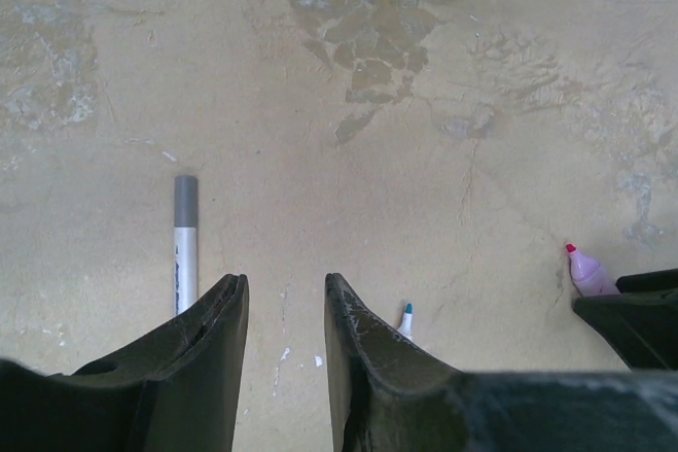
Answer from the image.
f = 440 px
The straight-line distance between the gripper tips and the pink pen at (x=590, y=273) is twenty-six centimetres.
